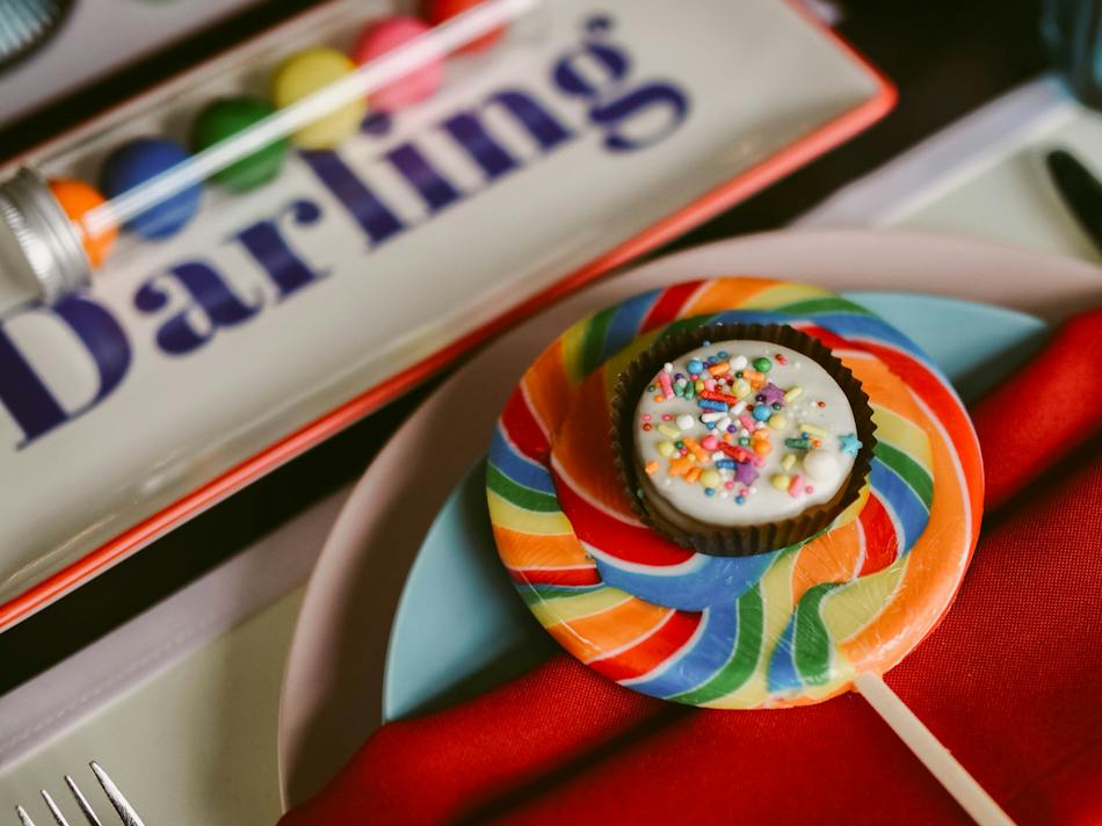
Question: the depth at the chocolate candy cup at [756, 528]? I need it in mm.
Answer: It's about 413 millimeters away.

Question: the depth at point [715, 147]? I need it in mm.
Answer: It's about 557 millimeters away.

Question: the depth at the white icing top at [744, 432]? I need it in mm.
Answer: It's about 418 millimeters away.

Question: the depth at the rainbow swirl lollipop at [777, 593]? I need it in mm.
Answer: It's about 413 millimeters away.

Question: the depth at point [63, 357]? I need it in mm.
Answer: It's about 519 millimeters away.

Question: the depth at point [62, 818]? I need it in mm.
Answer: It's about 436 millimeters away.

